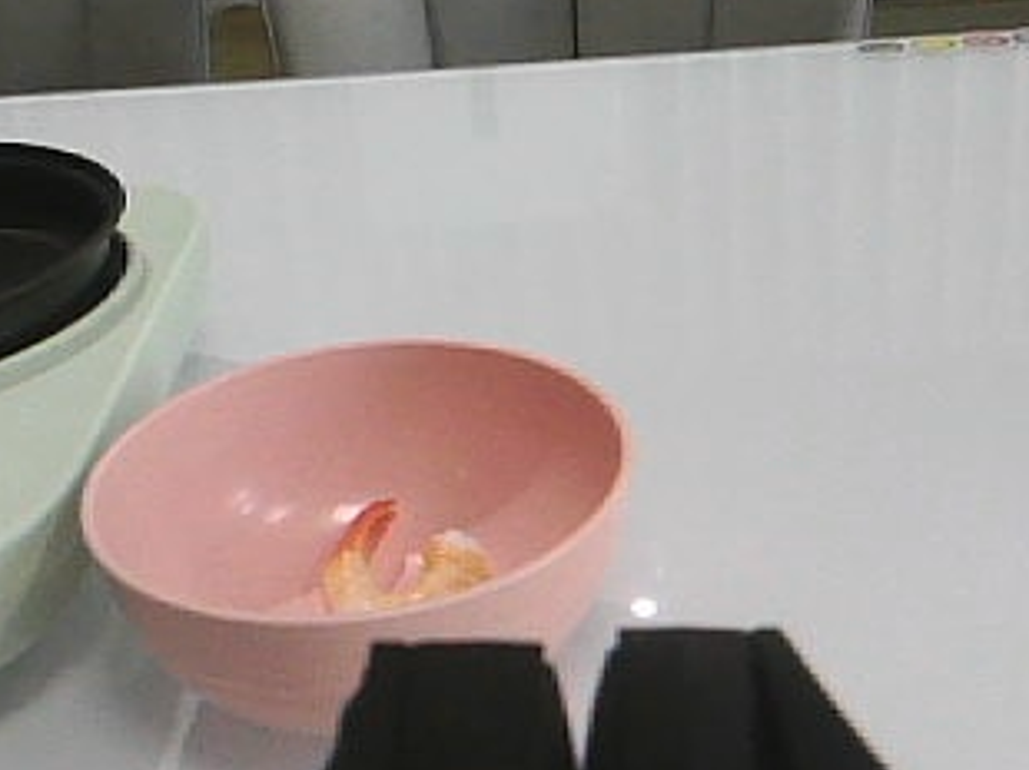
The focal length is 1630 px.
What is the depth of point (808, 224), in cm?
67.0
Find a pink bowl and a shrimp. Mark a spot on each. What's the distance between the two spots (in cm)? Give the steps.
Pink bowl: at (214, 512), depth ≈ 43.1 cm
Shrimp: at (453, 562), depth ≈ 42.9 cm
Gap in the image plane ≈ 6.4 cm
Depth gap = 43.1 - 42.9 = 0.2 cm
Distance = √(gap in the image plane² + depth gap²) = √(6.4² + 0.2²) = 6.4 cm
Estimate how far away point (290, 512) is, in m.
0.447
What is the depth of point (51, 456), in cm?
40.9
